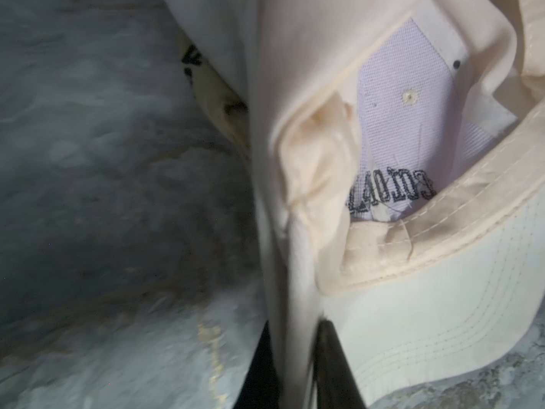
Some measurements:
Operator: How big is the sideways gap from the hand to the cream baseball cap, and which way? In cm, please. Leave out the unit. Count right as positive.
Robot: 7.3
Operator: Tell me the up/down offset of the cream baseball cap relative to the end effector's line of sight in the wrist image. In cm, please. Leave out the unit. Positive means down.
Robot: -7.0
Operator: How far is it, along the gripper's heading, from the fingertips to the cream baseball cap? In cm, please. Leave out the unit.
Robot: 10.8
